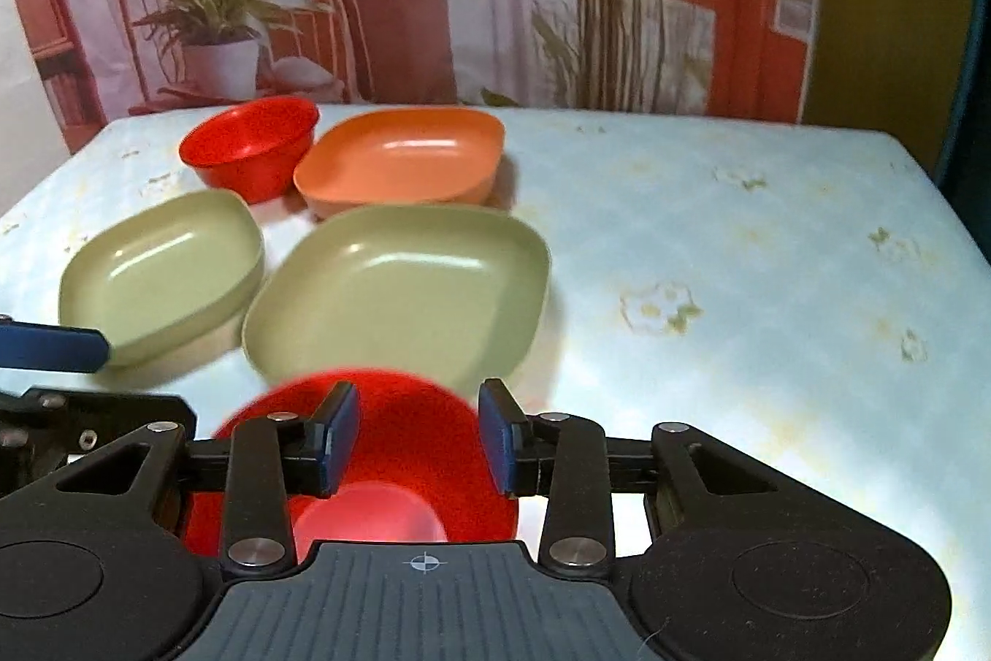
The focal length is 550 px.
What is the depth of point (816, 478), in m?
0.181
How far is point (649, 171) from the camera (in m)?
0.395
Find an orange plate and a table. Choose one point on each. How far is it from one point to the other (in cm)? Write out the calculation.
Orange plate: pixel (401, 159), depth ~ 44.5 cm
Table: pixel (737, 265), depth ~ 29.6 cm
Difference in the image plane ~ 22.8 cm
Depth difference = 44.5 - 29.6 = 14.9 cm
Straight-line distance = sqrt(difference in the image plane**2 + depth difference**2) = sqrt(22.8**2 + 14.9**2) = 27.2 cm
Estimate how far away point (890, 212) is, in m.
0.311
